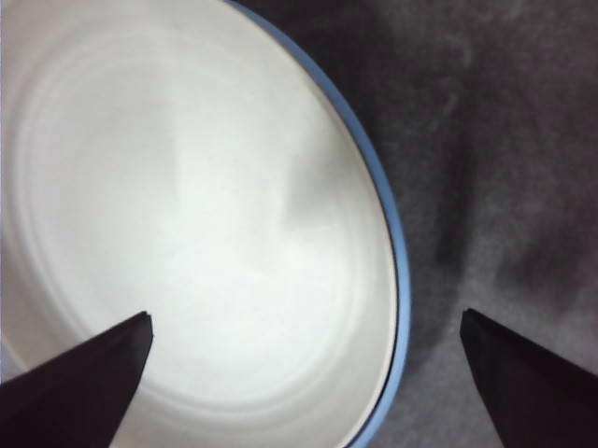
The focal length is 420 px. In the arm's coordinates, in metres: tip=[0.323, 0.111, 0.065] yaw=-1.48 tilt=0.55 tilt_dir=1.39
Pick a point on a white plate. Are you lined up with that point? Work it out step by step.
White plate: pixel (188, 215)
Where the gripper would land: (355, 287)
Offset right in the picture ≈ -0.079 m
Offset up in the picture ≈ 0.017 m
Picture right, in the arm's axes = (cos(yaw), sin(yaw)) = (cos(-1.48), sin(-1.48)) = (0.091, -0.996)
Picture up, in the arm's axes = (-sin(yaw), cos(yaw)) = (0.996, 0.091)
Move = offset right * picture right + offset up * picture up = -0.079 * (0.091, -0.996) + 0.017 * (0.996, 0.091) = (0.010, 0.080) m
New position = tip + move = (0.323, 0.111) + (0.010, 0.080) = (0.333, 0.191) m
Length of the move = sqrt(0.010^2 + 0.080^2) = 0.081 m
Lined up (within 0.02 m)? 0.081 >= 0.02, so no
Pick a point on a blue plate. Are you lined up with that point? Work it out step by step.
Blue plate: pixel (403, 289)
Where the gripper would land: (355, 287)
Offset right in the picture ≈ 0.022 m
Offset up in the picture ≈ 0.010 m
Picture right, in the arm's axes = (cos(yaw), sin(yaw)) = (cos(-1.48), sin(-1.48)) = (0.091, -0.996)
Picture up, in the arm's axes = (-sin(yaw), cos(yaw)) = (0.996, 0.091)
Move = offset right * picture right + offset up * picture up = 0.022 * (0.091, -0.996) + 0.010 * (0.996, 0.091) = (0.012, -0.021) m
New position = tip + move = (0.323, 0.111) + (0.012, -0.021) = (0.335, 0.090) m
Length of the move = sqrt(0.012^2 + (-0.021)^2) = 0.024 m
Lined up (within 0.02 m)? 0.024 >= 0.02, so no
